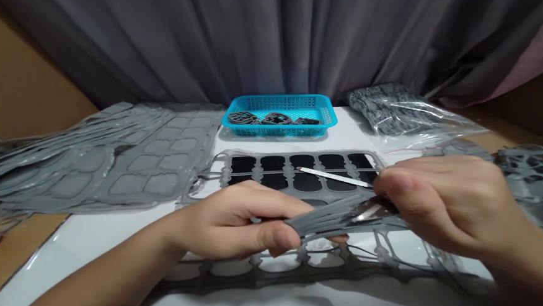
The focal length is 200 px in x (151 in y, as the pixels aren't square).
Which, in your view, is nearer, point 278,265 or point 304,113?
point 278,265

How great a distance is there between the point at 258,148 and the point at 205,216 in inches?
13.54

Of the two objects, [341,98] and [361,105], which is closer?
[361,105]

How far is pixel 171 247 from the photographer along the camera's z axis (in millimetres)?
160

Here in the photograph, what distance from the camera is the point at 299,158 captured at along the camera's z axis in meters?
0.44

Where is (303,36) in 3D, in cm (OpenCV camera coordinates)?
(7.3, -35.2, 41.5)

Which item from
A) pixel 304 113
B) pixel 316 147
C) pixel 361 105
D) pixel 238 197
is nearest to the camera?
pixel 238 197

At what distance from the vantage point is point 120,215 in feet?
1.17

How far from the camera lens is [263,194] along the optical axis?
13.1 centimetres

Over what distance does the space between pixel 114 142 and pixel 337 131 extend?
0.54 metres

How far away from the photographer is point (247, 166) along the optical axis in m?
0.43

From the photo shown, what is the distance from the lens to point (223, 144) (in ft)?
1.62

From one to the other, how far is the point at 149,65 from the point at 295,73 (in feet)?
1.26

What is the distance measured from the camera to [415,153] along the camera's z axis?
0.43 meters

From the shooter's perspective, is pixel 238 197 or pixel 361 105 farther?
pixel 361 105

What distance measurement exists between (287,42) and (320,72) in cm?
15.4

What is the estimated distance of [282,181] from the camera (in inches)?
15.32

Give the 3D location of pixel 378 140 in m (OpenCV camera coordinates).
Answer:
(0.256, -0.040, 0.466)

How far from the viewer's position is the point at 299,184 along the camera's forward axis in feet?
1.25

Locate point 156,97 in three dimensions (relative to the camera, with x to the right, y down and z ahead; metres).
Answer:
(-0.351, -0.226, 0.595)

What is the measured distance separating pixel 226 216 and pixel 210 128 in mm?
430

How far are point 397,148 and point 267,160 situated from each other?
11.92 inches

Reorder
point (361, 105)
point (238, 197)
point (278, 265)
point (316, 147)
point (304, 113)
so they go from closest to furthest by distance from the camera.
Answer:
point (238, 197) → point (278, 265) → point (316, 147) → point (361, 105) → point (304, 113)
